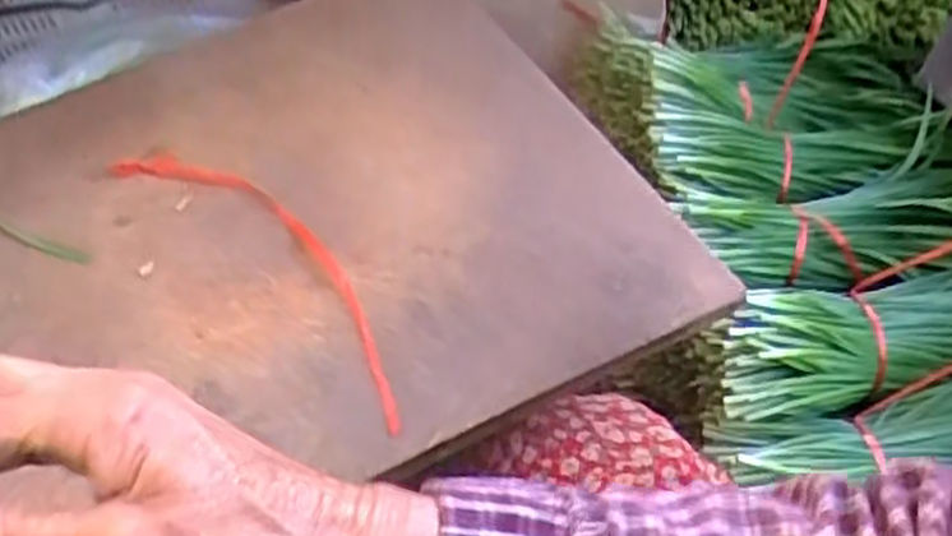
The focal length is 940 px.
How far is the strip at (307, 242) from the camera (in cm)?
58.5
